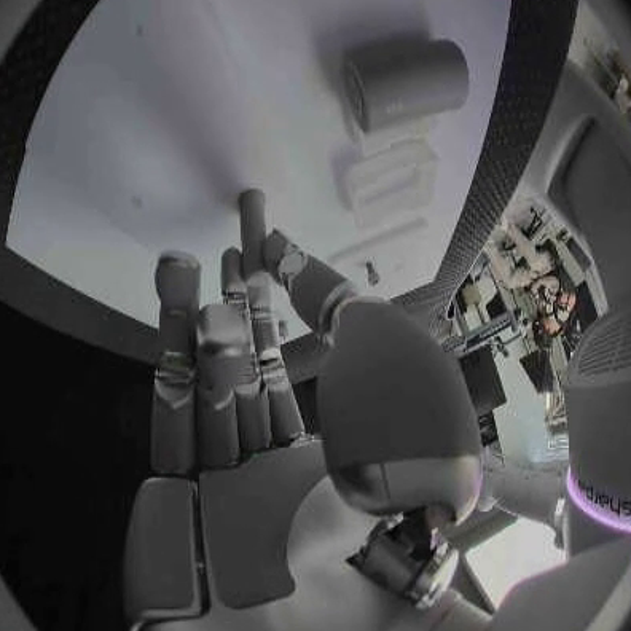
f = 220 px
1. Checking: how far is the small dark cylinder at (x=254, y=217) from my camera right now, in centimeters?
11.2
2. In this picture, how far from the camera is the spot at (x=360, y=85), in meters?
0.071
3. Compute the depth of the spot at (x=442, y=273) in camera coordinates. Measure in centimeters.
33.2
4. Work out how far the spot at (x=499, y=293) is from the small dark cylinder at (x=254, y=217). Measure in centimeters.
157.8
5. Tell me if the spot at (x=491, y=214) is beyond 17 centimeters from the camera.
yep
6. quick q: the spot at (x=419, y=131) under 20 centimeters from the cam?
yep
